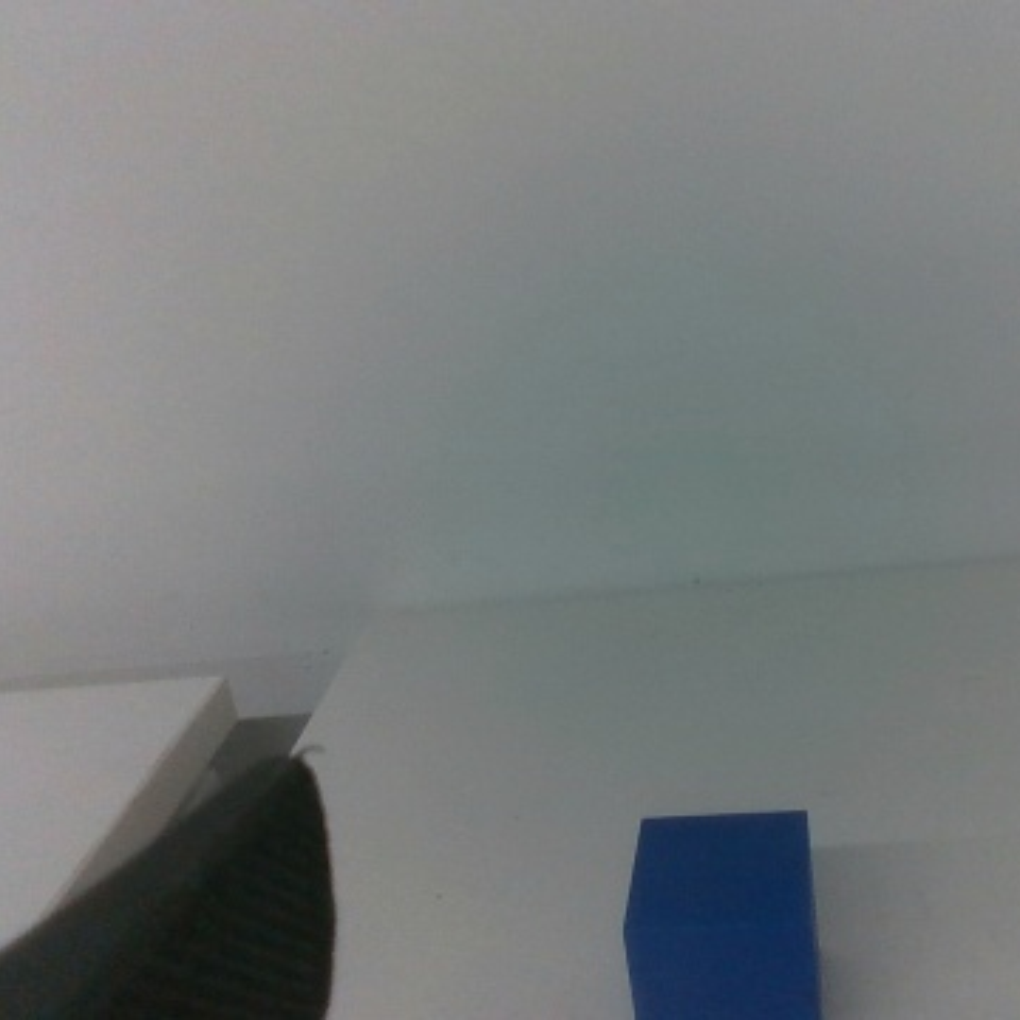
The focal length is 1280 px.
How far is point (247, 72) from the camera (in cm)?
56.0
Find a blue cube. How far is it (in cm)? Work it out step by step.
Pixel: (723, 964)
Edge pixels: (623, 924), (813, 914)
Size in pixels = sqrt((813 - 623)**2 + (924 - 914)**2) = 190 px
Actual size ~ 5.0 cm
Distance = focal length * actual size / size in pixels = 1280 * 5.0 / 190 = 33.7 cm
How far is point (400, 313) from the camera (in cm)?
60.0
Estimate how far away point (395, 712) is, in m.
0.565
